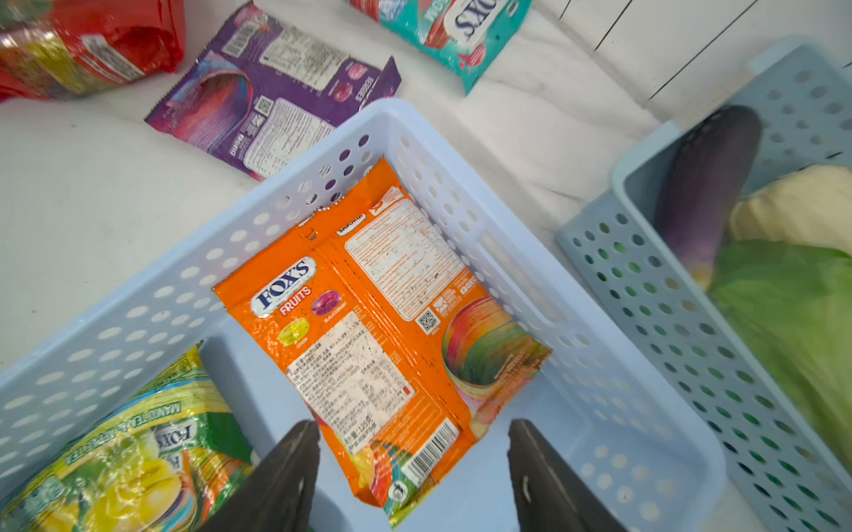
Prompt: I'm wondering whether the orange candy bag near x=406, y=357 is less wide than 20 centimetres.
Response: yep

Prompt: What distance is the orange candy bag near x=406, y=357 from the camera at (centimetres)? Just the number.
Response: 17.9

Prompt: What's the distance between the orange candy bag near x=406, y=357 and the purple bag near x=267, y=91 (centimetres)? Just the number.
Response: 22.4

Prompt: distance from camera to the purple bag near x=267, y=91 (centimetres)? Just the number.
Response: 24.1

